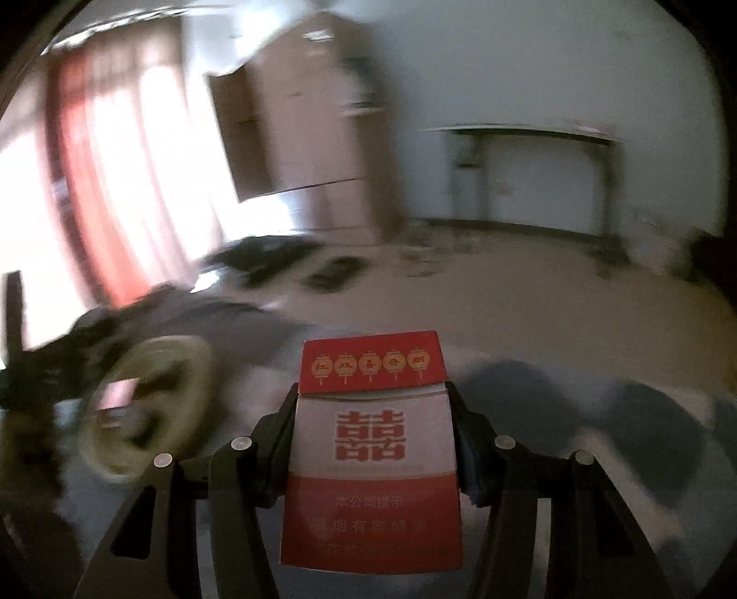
1. Where along the depth axis is the grey bench at [576, 414], counting from the camera in m?
0.21
2. Where along the depth axis is the red-and-white cardboard cigarette pack at [373, 461], counting from the camera in m?
0.08
3. Where along the depth axis is the spot at [369, 188], counting from the camera in m?
1.63
4. Where along the depth axis is the spot at [556, 438], counting from the camera in m?
0.18
5. Where along the depth axis is the spot at [342, 351], counting from the camera in m?
0.11
6. Where along the depth axis is the spot at [451, 137], counting from the camera in m?
1.47
7. Tell me the distance between the red-and-white cardboard cigarette pack at [373, 461] and the grey bench at [576, 414]. Use m.
0.24
